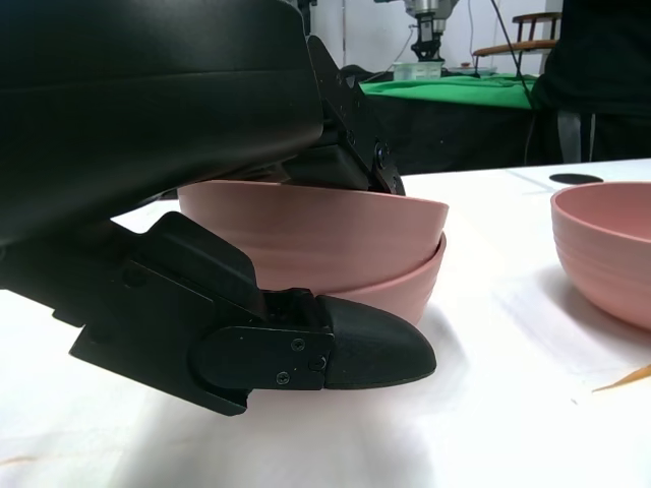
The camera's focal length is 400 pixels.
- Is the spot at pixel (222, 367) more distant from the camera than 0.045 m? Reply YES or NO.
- YES
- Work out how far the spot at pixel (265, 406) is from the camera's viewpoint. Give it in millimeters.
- ~175 mm
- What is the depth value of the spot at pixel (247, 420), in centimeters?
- ~16.8 cm
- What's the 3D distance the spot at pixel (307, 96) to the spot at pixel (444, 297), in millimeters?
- ~199 mm
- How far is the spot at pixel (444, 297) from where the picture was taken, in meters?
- ~0.254 m
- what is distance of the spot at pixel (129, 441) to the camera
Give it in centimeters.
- ~16.0 cm
